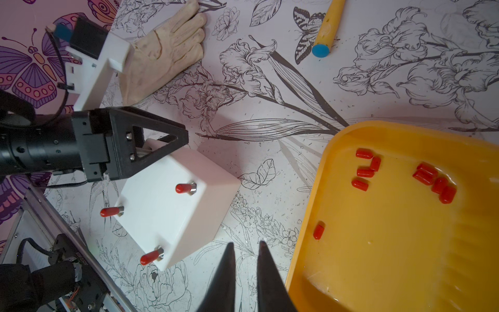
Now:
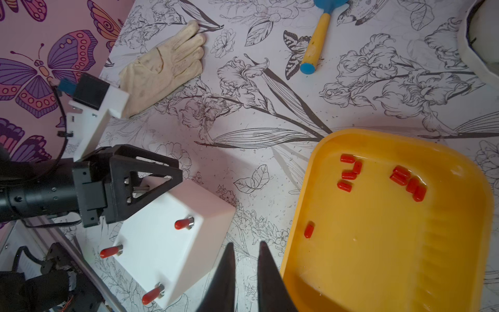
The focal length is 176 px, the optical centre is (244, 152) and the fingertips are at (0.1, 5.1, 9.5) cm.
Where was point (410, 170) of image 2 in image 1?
[437, 168]
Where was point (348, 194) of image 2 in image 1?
[364, 193]
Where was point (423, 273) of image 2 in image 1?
[448, 283]
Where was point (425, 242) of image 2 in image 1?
[452, 249]
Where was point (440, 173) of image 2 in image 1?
[473, 171]
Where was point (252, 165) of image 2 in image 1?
[257, 159]
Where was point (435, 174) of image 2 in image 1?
[467, 172]
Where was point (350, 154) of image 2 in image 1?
[367, 148]
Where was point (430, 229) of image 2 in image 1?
[458, 234]
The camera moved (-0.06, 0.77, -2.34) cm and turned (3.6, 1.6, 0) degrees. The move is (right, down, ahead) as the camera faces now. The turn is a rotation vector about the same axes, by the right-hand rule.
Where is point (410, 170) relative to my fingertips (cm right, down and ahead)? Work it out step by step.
In image 1: (437, 168)
Lens distortion: small
Corrected for the turn = (437, 168) rotated by (-3.6, -1.6, 0) degrees = (428, 179)
Shift in x = 428 - 410 = 18 px
Pixels from centre = 428 - 244 = 184 px
Depth = (focal length · move right - pixels from centre · move ahead) / shift = (176 · (-0.06) - 184 · (-2.34)) / 18 = (-10.56 - (-430.56)) / 18 = 420 / 18 = 23.3 cm
Right of the camera ≈ 22.1 cm
Down from the camera ≈ 2.2 cm
Offset = (right, down, depth) - fingertips = (22.1, 2.2, 23.3) - (0.1, 5.1, 9.5) = (22.0, -2.9, 13.8) cm
Would closing now pinch that exact spot? no
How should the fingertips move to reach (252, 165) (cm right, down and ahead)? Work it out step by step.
In image 1: (257, 159)
Lens distortion: small
Corrected for the turn = (257, 159) rotated by (-3.6, -1.6, 0) degrees = (252, 170)
Shift in y = 170 - 165 = 5 px, too small to triangulate
Depth by eye ≈ 31.0 cm
Right of the camera ≈ 1.4 cm
Down from the camera ≈ 2.0 cm
Offset = (right, down, depth) - fingertips = (1.4, 2.0, 31.0) - (0.1, 5.1, 9.5) = (1.3, -3.1, 21.5) cm
Would closing now pinch that exact spot? no
